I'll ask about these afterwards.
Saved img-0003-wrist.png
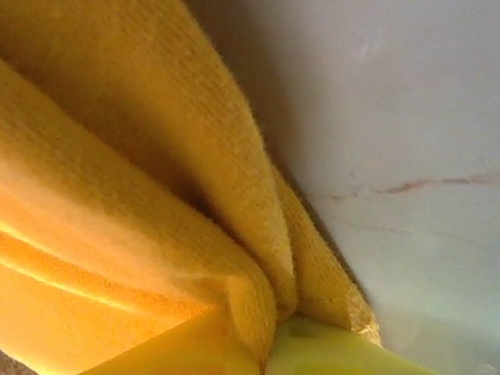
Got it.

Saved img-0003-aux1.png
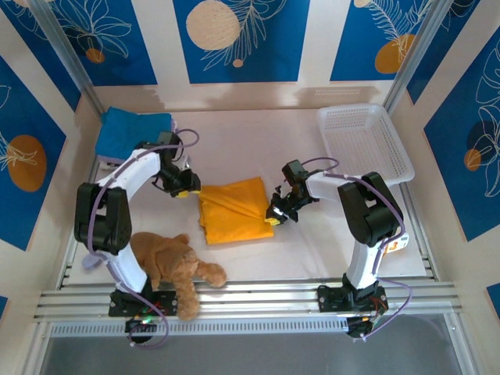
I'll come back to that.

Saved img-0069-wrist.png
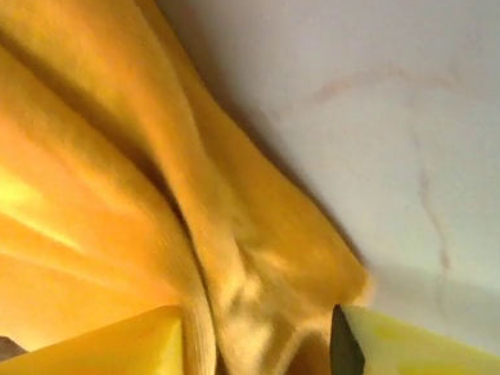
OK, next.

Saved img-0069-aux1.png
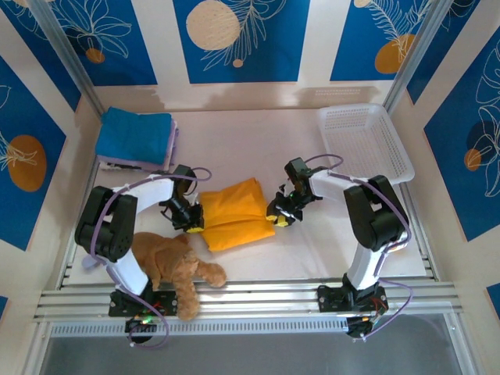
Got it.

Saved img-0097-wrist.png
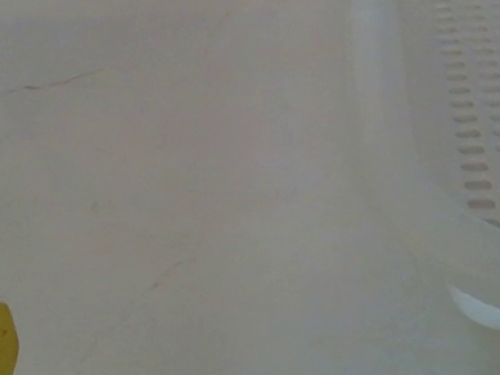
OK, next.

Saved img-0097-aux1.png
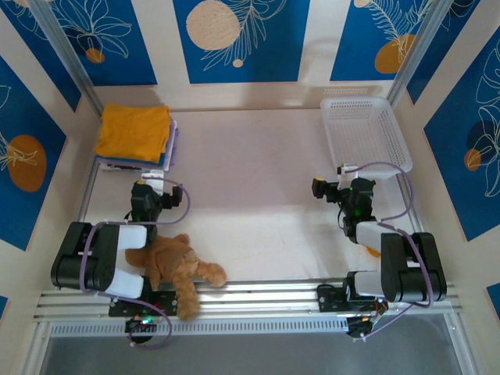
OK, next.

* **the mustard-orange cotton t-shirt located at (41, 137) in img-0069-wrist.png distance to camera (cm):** 7.9
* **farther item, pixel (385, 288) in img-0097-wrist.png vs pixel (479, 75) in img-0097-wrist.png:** pixel (479, 75) in img-0097-wrist.png
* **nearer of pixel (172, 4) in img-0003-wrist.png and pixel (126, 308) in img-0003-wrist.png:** pixel (172, 4) in img-0003-wrist.png
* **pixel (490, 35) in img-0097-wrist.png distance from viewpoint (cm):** 26.2
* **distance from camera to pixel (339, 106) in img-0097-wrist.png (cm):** 25.2
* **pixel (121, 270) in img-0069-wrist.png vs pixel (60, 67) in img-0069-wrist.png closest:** pixel (60, 67) in img-0069-wrist.png
